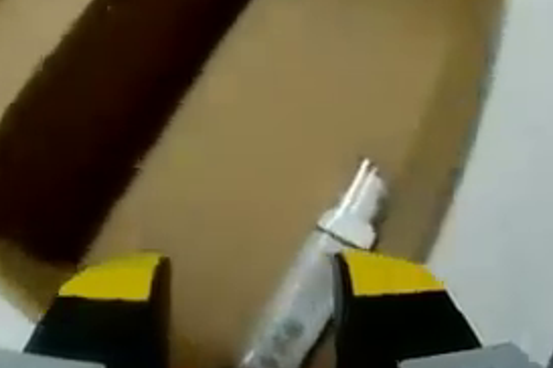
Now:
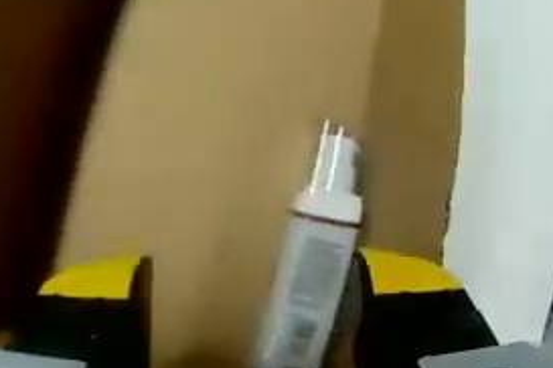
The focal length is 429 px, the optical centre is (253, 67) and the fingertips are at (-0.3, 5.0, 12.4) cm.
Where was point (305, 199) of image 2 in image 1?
[330, 218]
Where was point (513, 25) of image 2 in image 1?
out of view
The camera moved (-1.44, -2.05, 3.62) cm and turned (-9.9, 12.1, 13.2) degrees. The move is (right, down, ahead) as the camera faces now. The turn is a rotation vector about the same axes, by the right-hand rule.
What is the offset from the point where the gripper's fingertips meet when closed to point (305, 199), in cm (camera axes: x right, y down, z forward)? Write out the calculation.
In image 1: (330, 218)
Lens distortion: small
Without the rotation = (330, 218) rotated by (9.9, -12.1, -13.2) degrees = (260, 127)
Shift in y = 127 - 199 = -72 px
Pixels from centre = 127 - 67 = 60 px
Depth = (focal length * move down - pixels from centre * move ahead) / shift = (429 * (-2.05) - 60 * 3.62) / (-72) = (-879.45 - 217.2) / (-72) = -1096.65 / (-72) = 15.2 cm
Right of the camera: about 1.9 cm
Down from the camera: about 4.9 cm
From the fingertips = (right, down, depth) - fingertips = (1.9, 4.9, 15.2) - (-0.3, 5.0, 12.4) = (2.2, -0.1, 2.8) cm
Between the fingers? no
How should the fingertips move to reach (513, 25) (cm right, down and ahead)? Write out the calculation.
In image 1: out of view, so can't triangulate
Estimated depth: about 22.1 cm
Right of the camera: about 15.5 cm
Down from the camera: about -2.5 cm
From the fingertips = (right, down, depth) - fingertips = (15.5, -2.5, 22.1) - (-0.3, 5.0, 12.4) = (15.8, -7.5, 9.7) cm
Between the fingers? no
